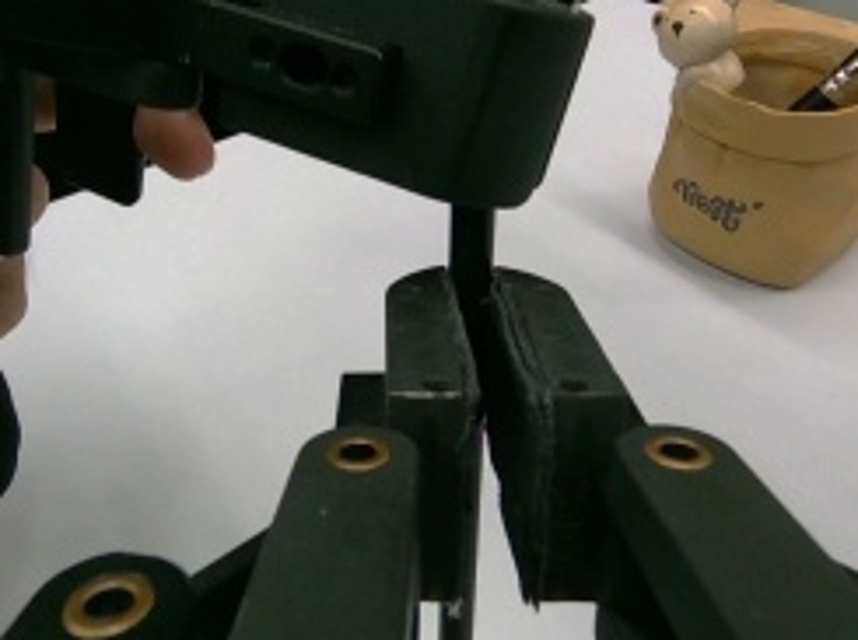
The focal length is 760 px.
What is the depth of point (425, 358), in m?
0.08
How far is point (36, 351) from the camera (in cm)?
33.6
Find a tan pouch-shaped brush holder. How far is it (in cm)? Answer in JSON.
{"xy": [765, 173], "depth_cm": 26.9}
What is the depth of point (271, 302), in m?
0.34
